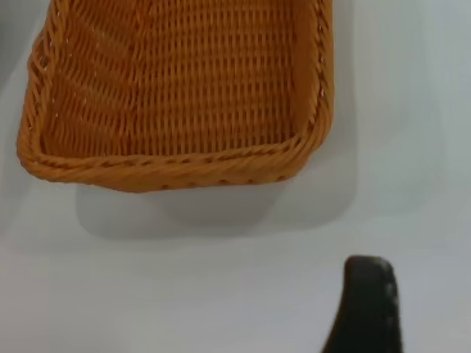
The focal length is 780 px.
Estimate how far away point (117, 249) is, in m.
0.52
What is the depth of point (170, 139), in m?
0.56
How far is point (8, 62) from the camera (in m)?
0.63
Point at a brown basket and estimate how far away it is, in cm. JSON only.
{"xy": [182, 55], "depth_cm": 60.3}
